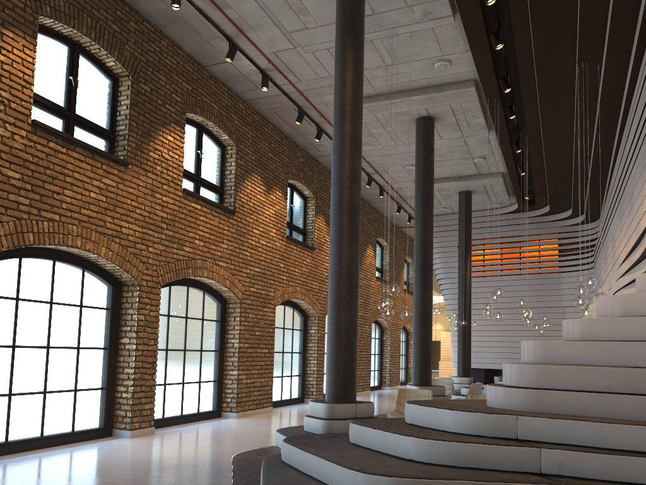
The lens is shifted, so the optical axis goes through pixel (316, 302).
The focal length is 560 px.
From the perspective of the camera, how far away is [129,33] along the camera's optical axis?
7962 mm

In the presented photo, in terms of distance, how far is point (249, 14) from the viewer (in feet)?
26.5

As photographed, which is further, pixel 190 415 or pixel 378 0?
pixel 190 415

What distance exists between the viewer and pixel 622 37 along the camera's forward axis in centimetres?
711

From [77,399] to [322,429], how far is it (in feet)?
11.5

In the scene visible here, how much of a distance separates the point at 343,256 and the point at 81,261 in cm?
360

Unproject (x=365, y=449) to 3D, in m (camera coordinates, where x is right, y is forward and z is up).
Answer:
(0.38, 4.32, -1.14)

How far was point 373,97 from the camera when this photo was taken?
1051cm

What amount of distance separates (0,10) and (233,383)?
680 cm

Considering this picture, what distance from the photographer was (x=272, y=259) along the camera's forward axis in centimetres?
1190

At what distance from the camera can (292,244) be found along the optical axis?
42.0ft

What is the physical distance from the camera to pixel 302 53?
9107 millimetres

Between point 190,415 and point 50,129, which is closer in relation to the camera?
point 50,129

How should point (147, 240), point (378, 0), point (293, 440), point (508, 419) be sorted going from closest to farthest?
point (508, 419), point (293, 440), point (378, 0), point (147, 240)

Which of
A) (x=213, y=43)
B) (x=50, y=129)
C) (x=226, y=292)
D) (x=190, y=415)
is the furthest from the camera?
(x=226, y=292)

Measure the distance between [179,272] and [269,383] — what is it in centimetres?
371

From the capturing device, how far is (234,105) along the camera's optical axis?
1056 centimetres

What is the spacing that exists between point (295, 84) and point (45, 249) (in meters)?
5.49

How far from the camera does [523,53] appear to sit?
28.1 ft

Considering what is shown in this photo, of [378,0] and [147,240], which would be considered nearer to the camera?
[378,0]

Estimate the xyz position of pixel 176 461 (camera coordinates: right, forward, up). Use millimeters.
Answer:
(-1603, 6387, -1819)

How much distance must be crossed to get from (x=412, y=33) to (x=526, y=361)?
6087mm

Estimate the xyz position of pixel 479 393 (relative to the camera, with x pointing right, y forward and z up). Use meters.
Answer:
(3.29, 11.27, -1.83)
